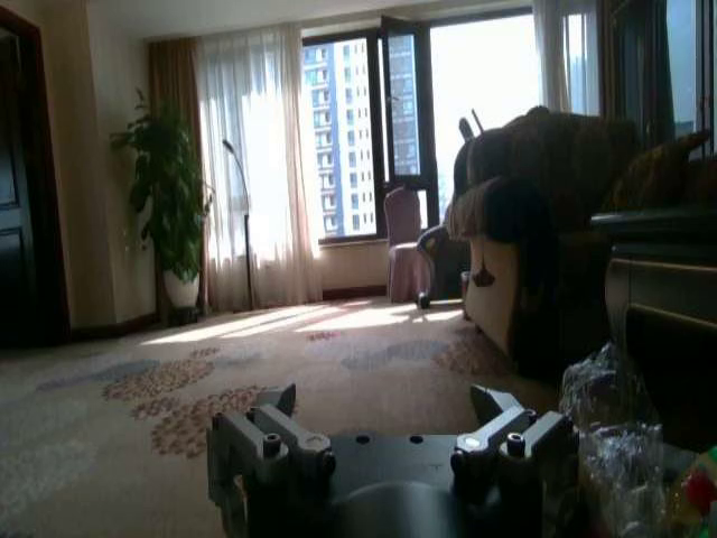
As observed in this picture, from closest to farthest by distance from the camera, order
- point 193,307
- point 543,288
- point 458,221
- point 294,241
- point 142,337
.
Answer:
point 543,288, point 458,221, point 142,337, point 193,307, point 294,241

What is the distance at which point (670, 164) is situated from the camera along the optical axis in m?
1.66

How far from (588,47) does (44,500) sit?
4932 mm

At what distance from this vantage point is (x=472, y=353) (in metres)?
1.95

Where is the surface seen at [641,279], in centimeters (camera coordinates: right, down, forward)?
(77.1, 0.9, 100.0)

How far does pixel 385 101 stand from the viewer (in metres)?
4.20

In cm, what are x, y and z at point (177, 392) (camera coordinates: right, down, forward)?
(-91.3, 43.6, 179.9)

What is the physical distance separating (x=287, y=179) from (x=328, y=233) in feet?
2.21

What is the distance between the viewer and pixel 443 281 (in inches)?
132.02

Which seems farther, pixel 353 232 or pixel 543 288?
pixel 353 232

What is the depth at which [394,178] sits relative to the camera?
4291 millimetres

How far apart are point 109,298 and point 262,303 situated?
1.48m

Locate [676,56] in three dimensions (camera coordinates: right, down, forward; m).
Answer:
(2.755, -1.437, 3.190)

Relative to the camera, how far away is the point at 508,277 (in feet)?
5.29

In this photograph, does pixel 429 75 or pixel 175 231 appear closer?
pixel 175 231

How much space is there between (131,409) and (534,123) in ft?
7.92

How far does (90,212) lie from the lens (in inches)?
130.11

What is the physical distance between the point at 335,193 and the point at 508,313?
3.03 metres

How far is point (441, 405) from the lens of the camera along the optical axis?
1423mm

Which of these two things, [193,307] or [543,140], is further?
[193,307]

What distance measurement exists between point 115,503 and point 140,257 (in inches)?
126.29

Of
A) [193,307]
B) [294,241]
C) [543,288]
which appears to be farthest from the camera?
[294,241]

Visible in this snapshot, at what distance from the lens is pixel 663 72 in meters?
3.32
